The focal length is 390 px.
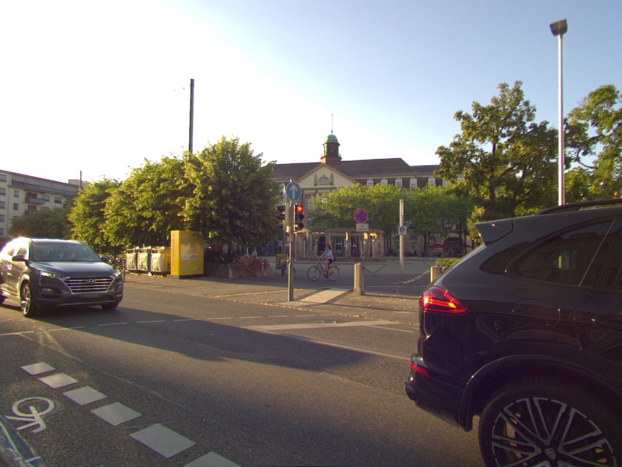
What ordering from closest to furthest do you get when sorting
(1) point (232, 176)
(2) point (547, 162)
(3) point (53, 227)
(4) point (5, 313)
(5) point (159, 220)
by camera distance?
(4) point (5, 313) → (2) point (547, 162) → (1) point (232, 176) → (5) point (159, 220) → (3) point (53, 227)

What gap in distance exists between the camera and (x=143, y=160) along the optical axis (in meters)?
25.8

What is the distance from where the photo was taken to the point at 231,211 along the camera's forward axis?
63.7ft

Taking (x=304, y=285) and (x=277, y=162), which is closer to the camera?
(x=304, y=285)

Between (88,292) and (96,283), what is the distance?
26cm

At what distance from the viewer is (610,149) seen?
19.6 metres

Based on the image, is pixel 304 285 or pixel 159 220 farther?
pixel 159 220

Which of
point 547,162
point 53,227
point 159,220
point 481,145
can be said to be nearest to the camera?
point 547,162

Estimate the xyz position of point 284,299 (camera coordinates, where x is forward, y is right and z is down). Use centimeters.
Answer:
(1300, -90, 214)

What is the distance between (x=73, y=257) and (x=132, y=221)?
16048mm

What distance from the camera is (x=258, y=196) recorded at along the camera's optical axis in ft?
71.2

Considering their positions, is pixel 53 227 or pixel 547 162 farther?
pixel 53 227

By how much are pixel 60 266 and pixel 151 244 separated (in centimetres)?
1860

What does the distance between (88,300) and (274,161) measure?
45.8 feet

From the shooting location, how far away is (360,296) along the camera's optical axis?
13.1 m

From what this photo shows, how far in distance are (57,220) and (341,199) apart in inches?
1670

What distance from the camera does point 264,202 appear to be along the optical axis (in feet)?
68.1

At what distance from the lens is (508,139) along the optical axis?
14.4 meters

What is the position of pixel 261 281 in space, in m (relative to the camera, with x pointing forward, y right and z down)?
(19.48, -2.49, 2.32)

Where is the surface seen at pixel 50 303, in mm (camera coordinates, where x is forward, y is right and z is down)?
(8132, -5494, 1439)

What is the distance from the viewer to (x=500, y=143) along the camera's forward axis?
1496 centimetres

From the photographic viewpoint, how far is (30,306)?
8.23 meters

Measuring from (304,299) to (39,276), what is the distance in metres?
7.43
